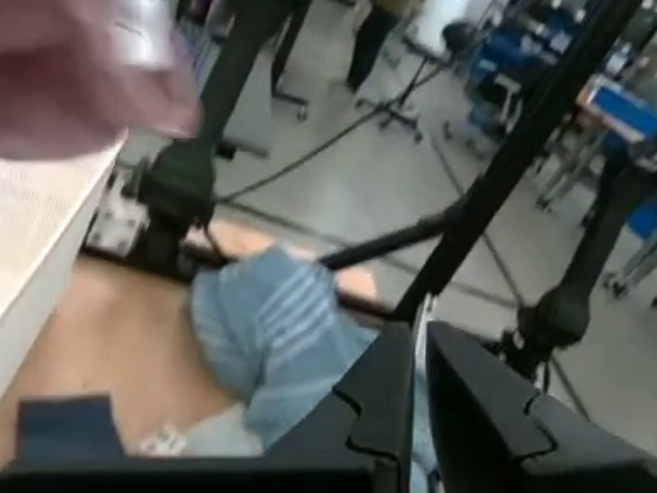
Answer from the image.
closer one? the spot at (200, 154) / the spot at (287, 343)
Tell me briefly.
Pretty sure it's the spot at (287, 343).

How far is the spot at (298, 407) from where the picture was taken? Tell me briefly.
Estimated at 0.562 m.

At what distance from the camera does the spot at (515, 265) appear? Tell me briefly.
It's roughly 3.895 m from the lens.

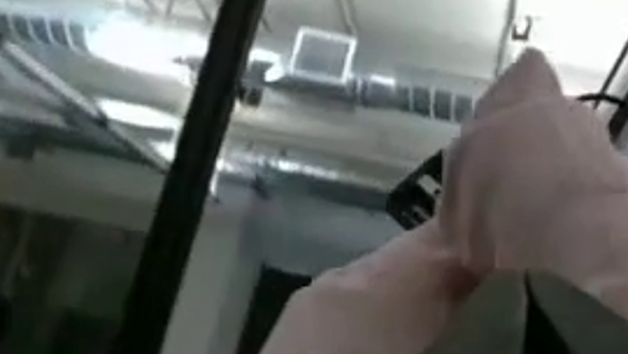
How far is the spot at (22, 199) from where the picture was taken? Tell me briefly.
Estimated at 5.870 m.

At what distance from the camera does the spot at (19, 166) appear? Tell me briefly.
It's roughly 5.943 m from the lens.

